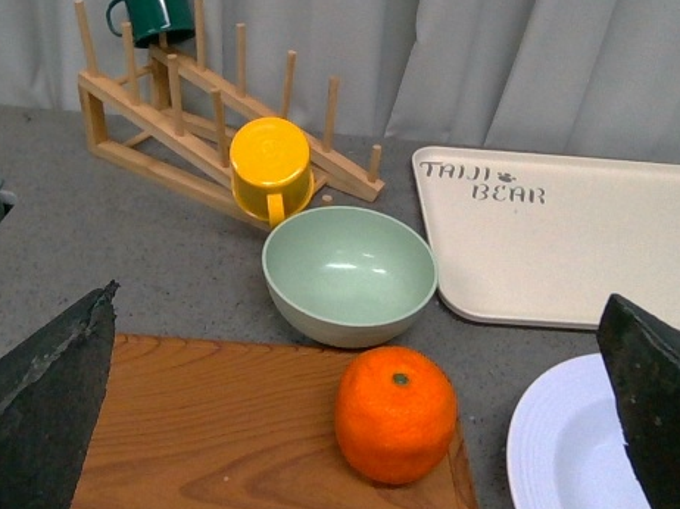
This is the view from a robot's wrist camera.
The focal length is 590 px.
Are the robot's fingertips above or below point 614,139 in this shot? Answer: below
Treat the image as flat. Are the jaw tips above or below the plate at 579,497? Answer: above
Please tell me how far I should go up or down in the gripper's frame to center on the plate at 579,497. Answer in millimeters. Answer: down: 271 millimeters
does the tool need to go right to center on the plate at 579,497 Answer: yes
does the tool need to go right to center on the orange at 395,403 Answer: yes
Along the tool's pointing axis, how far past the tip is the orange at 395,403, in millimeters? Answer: approximately 152 millimeters
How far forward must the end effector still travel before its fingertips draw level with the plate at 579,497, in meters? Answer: approximately 0.143 meters
